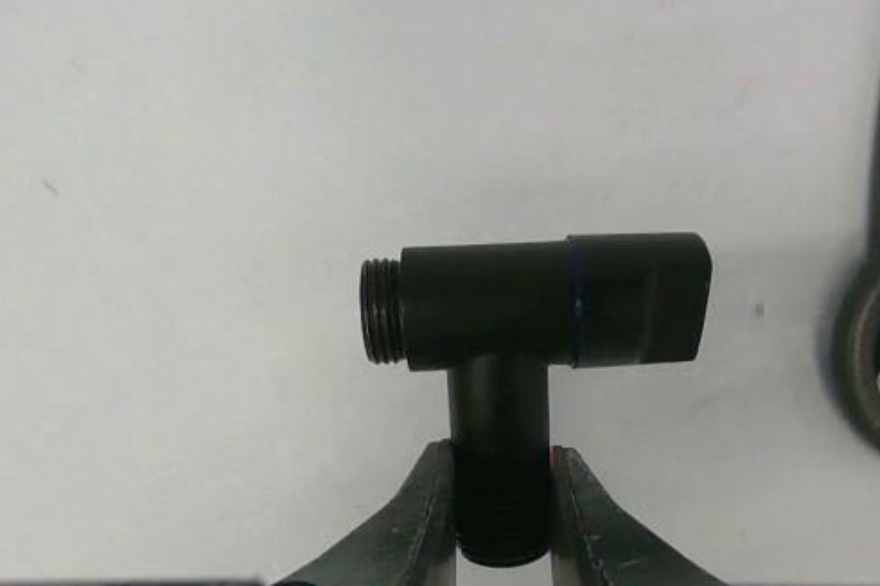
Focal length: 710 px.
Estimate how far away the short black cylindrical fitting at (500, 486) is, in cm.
14.3
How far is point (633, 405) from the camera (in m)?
0.225
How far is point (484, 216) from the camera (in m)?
0.216
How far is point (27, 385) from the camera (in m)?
0.194
